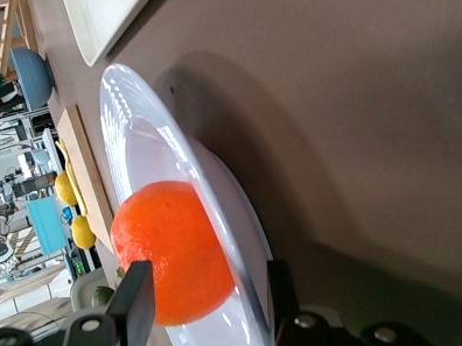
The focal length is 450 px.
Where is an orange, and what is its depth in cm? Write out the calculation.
Pixel: (161, 226)
Edges: (141, 189), (198, 317)
Size in the image = sqrt((198 - 141)^2 + (317 - 189)^2) = 140 px
Actual size: about 6.6 cm
Depth = focal length * actual size / size in the image = 450 * 6.6 / 140 = 21.2 cm
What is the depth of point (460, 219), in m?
0.109
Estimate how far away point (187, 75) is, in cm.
24.1
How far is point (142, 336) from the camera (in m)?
0.144
